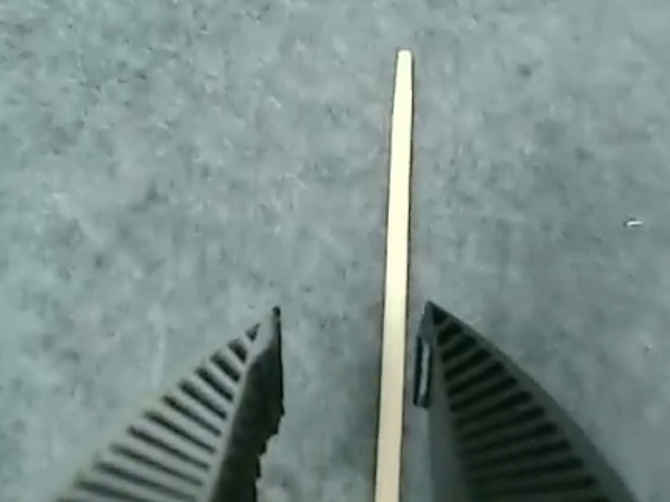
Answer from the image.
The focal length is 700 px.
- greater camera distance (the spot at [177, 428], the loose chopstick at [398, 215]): The loose chopstick at [398, 215].
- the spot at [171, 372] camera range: 18 centimeters.
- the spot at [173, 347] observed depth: 18 centimeters.
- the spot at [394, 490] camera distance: 18 centimeters.
